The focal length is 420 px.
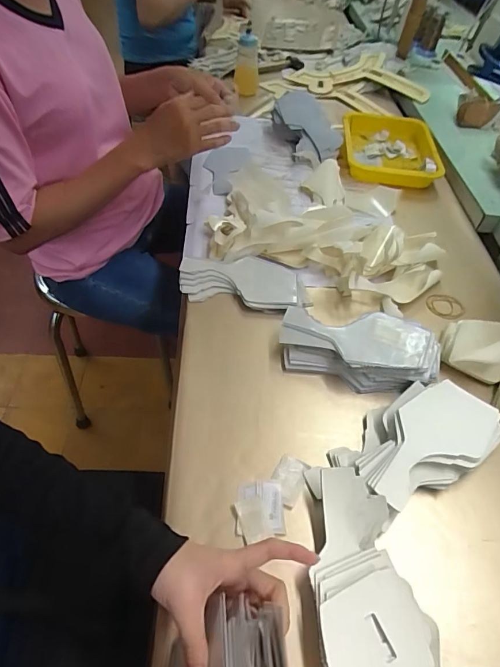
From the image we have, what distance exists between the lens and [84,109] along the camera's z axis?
0.669m

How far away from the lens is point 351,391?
554 mm

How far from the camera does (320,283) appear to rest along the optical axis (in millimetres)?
673

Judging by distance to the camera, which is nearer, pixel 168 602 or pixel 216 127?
pixel 168 602

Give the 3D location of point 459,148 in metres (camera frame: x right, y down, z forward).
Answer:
(0.541, -0.476, 1.095)

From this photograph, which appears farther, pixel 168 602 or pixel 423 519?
pixel 423 519

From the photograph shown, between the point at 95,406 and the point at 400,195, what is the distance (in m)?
1.007

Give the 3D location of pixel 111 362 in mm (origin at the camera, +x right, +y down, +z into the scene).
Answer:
(-429, 90, 1313)

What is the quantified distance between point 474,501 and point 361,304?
304 mm

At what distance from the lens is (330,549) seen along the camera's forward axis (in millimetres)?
411

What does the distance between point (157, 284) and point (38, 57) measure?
37.7cm

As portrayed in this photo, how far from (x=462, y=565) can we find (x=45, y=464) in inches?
16.85

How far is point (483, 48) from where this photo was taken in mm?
1009

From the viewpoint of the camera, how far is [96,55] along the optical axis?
682mm

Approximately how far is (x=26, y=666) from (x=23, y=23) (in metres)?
0.759

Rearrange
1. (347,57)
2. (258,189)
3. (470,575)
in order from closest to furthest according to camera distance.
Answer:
(470,575) → (258,189) → (347,57)

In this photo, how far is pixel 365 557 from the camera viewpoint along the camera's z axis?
0.407 m

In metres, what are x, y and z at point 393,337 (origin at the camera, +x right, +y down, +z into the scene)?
(0.186, 0.006, 0.548)

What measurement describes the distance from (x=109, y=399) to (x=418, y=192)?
994 millimetres

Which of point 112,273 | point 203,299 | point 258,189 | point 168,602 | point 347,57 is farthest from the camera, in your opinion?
point 347,57

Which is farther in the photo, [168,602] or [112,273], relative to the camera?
[112,273]

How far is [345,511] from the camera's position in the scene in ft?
1.419

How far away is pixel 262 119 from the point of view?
3.063 feet
